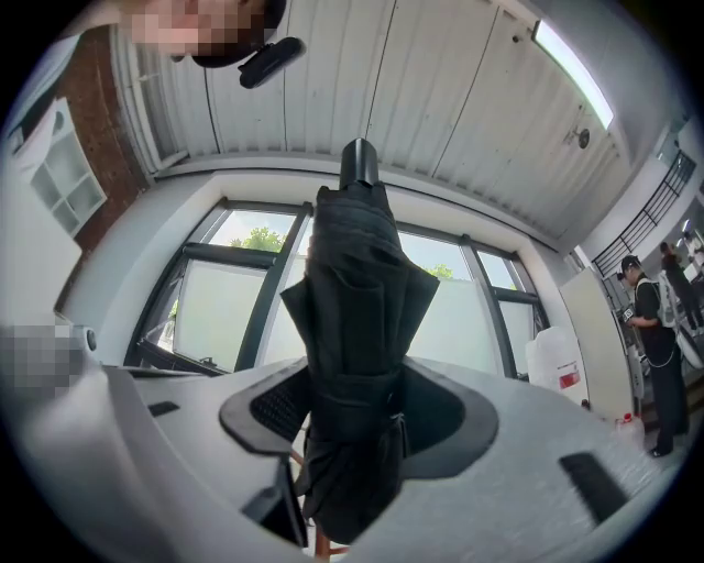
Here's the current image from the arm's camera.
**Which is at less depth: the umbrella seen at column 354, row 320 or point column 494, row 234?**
the umbrella seen at column 354, row 320

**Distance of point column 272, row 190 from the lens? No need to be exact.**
1.4 metres

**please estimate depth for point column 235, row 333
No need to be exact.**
0.9 metres

